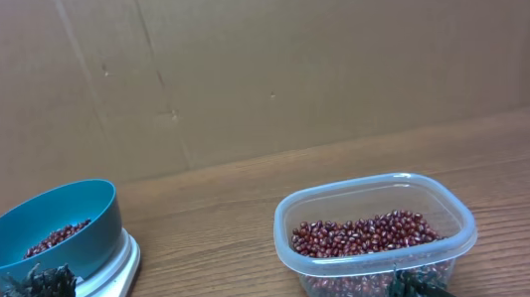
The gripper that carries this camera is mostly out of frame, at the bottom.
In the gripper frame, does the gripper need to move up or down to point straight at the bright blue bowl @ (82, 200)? down
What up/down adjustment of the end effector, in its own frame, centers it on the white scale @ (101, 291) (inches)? down: 7.8 inches
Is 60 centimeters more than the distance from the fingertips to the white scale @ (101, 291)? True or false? true
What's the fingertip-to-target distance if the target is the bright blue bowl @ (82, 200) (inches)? about 16.1 inches
